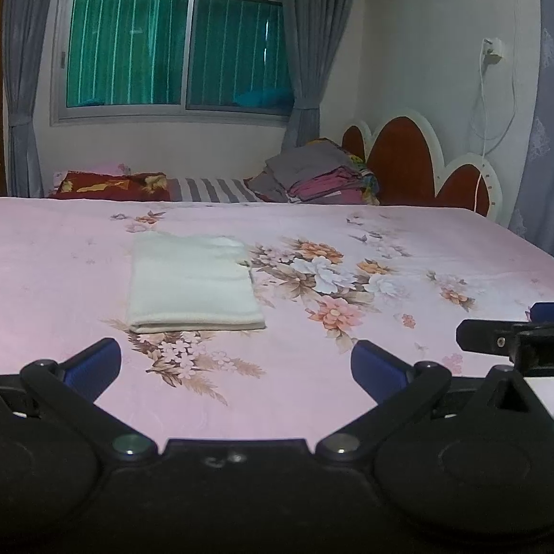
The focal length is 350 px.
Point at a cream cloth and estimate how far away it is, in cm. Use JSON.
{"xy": [194, 283], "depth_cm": 49.9}
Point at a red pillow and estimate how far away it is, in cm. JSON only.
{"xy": [113, 185], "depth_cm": 160.0}
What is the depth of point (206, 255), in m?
0.57
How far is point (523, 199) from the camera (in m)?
0.94
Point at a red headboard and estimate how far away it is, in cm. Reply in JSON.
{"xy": [403, 164], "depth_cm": 167.9}
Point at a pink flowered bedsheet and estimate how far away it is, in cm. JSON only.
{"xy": [8, 278], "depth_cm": 48.4}
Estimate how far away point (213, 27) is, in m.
1.93
